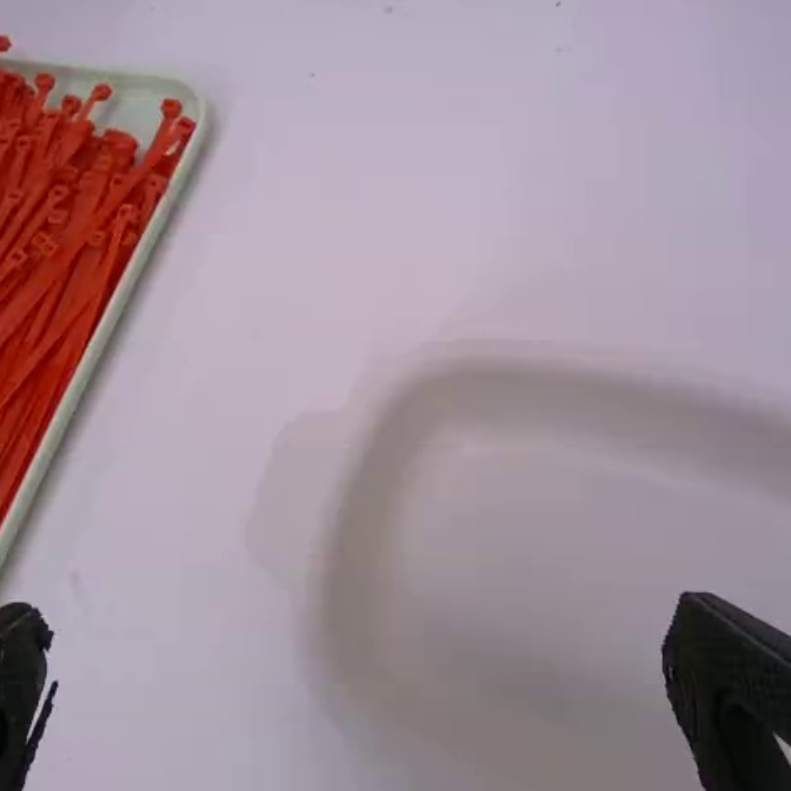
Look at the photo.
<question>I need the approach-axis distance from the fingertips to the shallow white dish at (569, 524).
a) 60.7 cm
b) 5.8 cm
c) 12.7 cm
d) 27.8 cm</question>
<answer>c</answer>
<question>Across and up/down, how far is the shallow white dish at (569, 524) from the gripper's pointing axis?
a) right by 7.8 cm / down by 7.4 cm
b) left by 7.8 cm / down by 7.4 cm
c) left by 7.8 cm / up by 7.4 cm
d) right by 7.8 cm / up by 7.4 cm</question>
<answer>a</answer>
